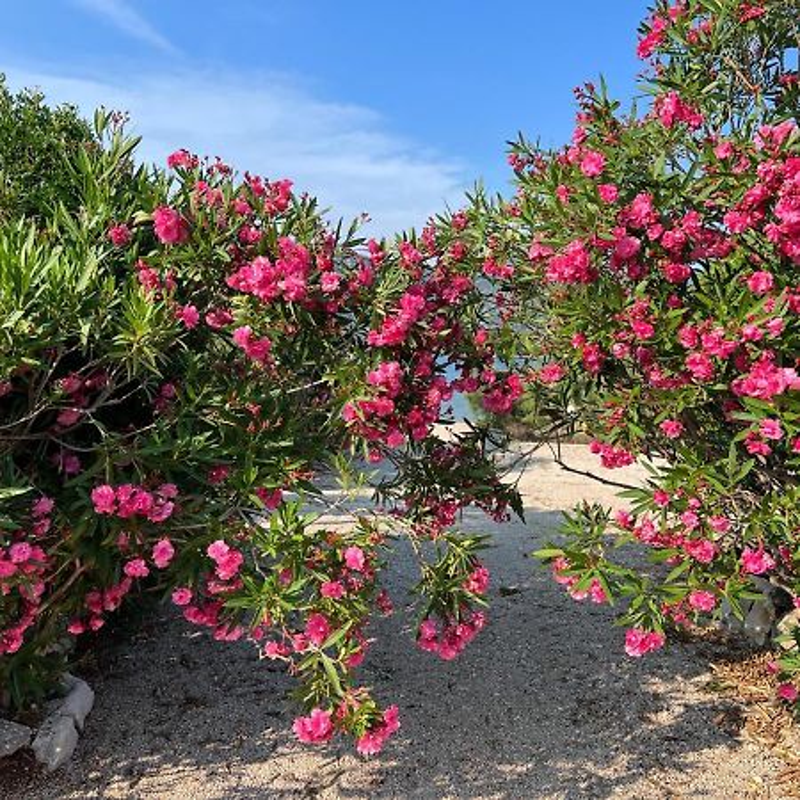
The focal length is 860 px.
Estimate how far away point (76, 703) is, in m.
4.289
